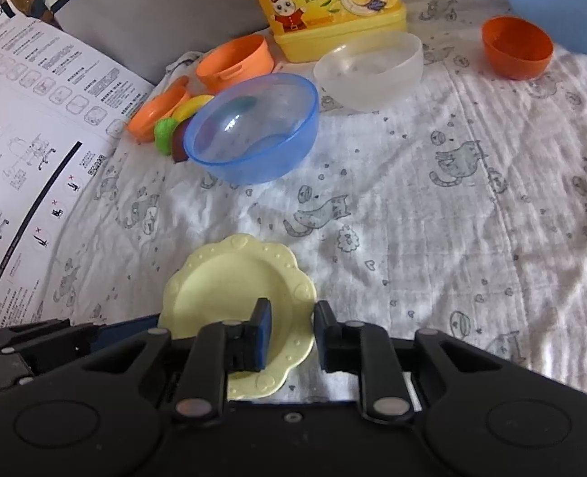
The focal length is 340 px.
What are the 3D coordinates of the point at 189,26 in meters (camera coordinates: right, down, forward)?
(-0.175, -0.356, 0.466)

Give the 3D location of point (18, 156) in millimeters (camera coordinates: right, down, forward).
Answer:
(-421, -121, 375)

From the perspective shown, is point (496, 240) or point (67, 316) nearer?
point (496, 240)

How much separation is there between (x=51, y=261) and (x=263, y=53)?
14.89 inches

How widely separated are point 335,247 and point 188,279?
0.09m

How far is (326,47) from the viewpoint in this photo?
31.8cm

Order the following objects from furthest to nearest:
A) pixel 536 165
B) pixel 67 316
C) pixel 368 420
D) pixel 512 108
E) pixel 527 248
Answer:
pixel 67 316 → pixel 512 108 → pixel 536 165 → pixel 527 248 → pixel 368 420

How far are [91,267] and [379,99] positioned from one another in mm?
308

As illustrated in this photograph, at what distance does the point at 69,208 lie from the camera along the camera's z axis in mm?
403

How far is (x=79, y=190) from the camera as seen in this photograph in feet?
1.38

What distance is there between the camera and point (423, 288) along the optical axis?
0.17 meters

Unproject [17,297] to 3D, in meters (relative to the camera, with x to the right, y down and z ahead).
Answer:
(-0.358, 0.081, 0.323)

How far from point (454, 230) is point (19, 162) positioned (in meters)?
0.56

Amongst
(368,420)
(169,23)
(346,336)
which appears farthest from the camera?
(169,23)

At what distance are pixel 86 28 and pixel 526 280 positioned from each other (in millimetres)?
777

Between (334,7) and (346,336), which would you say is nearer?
(346,336)

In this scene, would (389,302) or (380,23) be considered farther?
(380,23)

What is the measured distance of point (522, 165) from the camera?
179mm

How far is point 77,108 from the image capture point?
45.9 centimetres

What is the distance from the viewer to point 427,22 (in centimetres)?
29.7

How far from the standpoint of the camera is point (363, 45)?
0.868ft

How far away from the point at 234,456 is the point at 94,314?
0.27m

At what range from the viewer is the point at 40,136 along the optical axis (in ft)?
1.32
